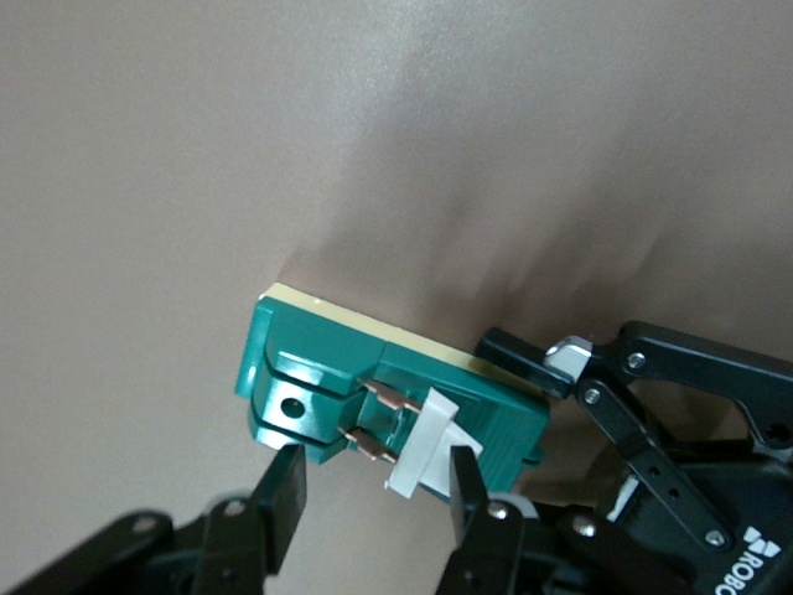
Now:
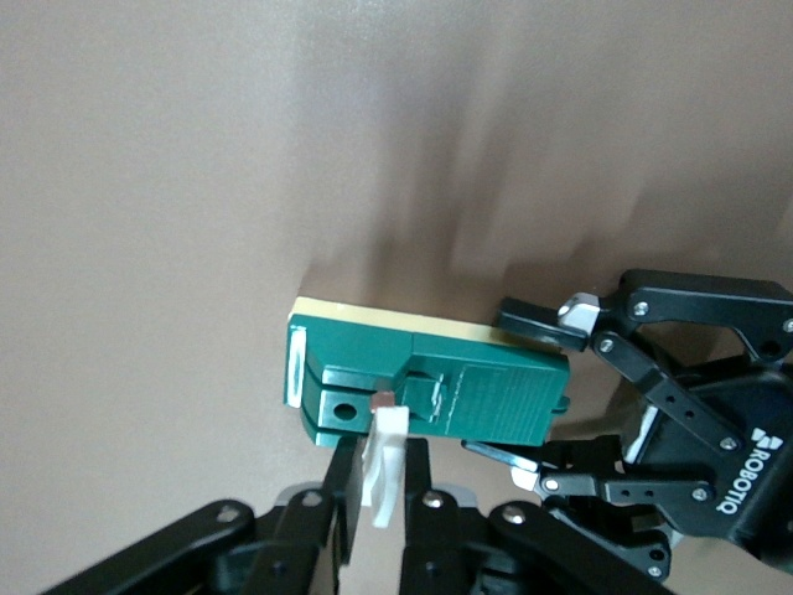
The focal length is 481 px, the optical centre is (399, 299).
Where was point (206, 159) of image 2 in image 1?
[210, 120]
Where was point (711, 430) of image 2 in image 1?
[697, 518]
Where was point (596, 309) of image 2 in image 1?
[587, 353]
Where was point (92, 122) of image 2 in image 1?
[106, 62]
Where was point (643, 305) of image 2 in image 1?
[639, 357]
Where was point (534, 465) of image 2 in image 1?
hidden
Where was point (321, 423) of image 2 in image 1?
[265, 417]
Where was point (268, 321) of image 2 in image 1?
[240, 303]
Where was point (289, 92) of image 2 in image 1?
[306, 67]
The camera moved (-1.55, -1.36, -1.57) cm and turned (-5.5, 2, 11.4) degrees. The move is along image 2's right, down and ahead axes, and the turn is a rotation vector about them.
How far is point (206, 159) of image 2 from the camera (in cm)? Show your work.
Match in image 1: (210, 120)
Lens distortion: small
Corrected for the turn = (210, 120) rotated by (5.5, -2, -11.4) degrees = (144, 108)
Shift in x = 144 - 206 = -62 px
Pixels from centre = 144 - 399 = -255 px
Depth = (focal length * move right - pixels from centre * move ahead) / shift = (481 * (-1.55) - (-255) * (-1.57)) / (-62) = (-745.55 - 400.35) / (-62) = -1145.9 / (-62) = 18.5 cm
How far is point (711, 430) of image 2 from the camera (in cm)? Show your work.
Match in image 1: (697, 518)
Lens distortion: small
Corrected for the turn = (697, 518) rotated by (5.5, -2, -11.4) degrees = (696, 403)
Shift in y = 403 - 430 = -27 px
Pixels from centre = 403 - 299 = 104 px
Depth = (focal length * move down - pixels from centre * move ahead) / shift = (481 * (-1.36) - 104 * (-1.57)) / (-27) = (-654.16 - (-163.28)) / (-27) = -490.88 / (-27) = 18.2 cm
